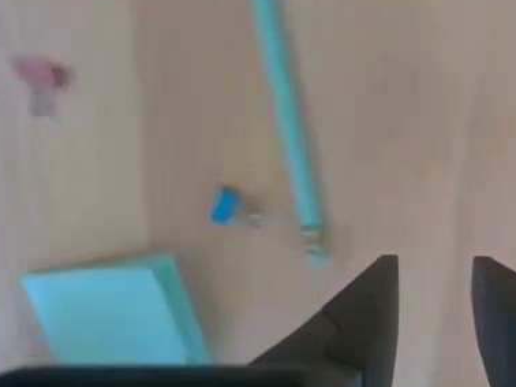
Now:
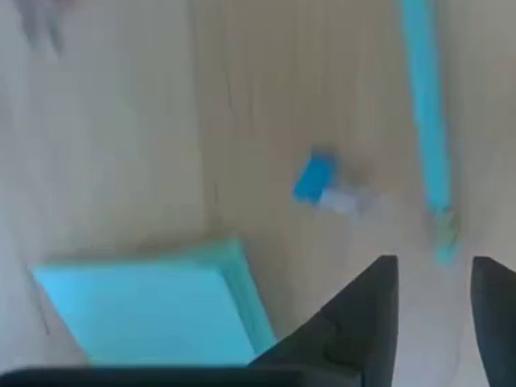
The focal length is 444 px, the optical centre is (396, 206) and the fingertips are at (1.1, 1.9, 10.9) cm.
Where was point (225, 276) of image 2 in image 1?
[162, 282]
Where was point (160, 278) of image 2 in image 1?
[114, 282]
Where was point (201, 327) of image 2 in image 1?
[143, 324]
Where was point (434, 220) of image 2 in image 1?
[307, 236]
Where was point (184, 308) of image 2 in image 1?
[132, 307]
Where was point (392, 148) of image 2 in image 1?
[274, 184]
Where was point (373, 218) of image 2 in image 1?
[266, 235]
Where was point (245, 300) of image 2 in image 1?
[177, 303]
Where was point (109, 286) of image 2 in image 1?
[77, 290]
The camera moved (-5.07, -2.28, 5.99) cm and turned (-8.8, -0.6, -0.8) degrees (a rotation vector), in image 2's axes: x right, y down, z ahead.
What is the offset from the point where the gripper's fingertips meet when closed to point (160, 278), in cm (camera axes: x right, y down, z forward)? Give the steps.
Same point in image 1: (114, 282)
Lens distortion: small
Without the rotation = (114, 282) rotated by (8.8, 0.6, 0.8) degrees = (124, 209)
Shift in y = 209 - 278 = -69 px
Pixels from centre = 209 - 206 = 3 px
Depth = (focal length * move down - pixels from centre * move ahead) / shift = (444 * (-2.28) - 3 * 5.99) / (-69) = (-1012.32 - 17.97) / (-69) = -1030.29 / (-69) = 14.9 cm
Right of the camera = (x - centre x) * depth / focal length = (160 - 396) * 14.9 / 444 = -7.9 cm
Down from the camera = (y - centre y) * depth / focal length = (278 - 206) * 14.9 / 444 = 2.4 cm
From the fingertips = (right, down, depth) - fingertips = (-7.9, 2.4, 14.9) - (1.1, 1.9, 10.9) = (-9.0, 0.5, 4.0) cm
Between the fingers? no
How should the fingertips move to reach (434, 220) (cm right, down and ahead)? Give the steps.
Same point in image 1: (307, 236)
Lens distortion: small
Without the rotation = (307, 236) rotated by (8.8, 0.6, 0.8) degrees = (312, 166)
Shift in x = 312 - 434 = -122 px
Pixels from centre = 312 - 396 = -84 px
Depth = (focal length * move right - pixels from centre * move ahead) / shift = (444 * (-5.07) - (-84) * 5.99) / (-122) = (-2251.08 - (-503.16)) / (-122) = -1747.92 / (-122) = 14.3 cm
Right of the camera = (x - centre x) * depth / focal length = (434 - 396) * 14.3 / 444 = 1.2 cm
Down from the camera = (y - centre y) * depth / focal length = (220 - 206) * 14.3 / 444 = 0.5 cm
From the fingertips = (right, down, depth) - fingertips = (1.2, 0.5, 14.3) - (1.1, 1.9, 10.9) = (0.1, -1.4, 3.4) cm
Between the fingers? no
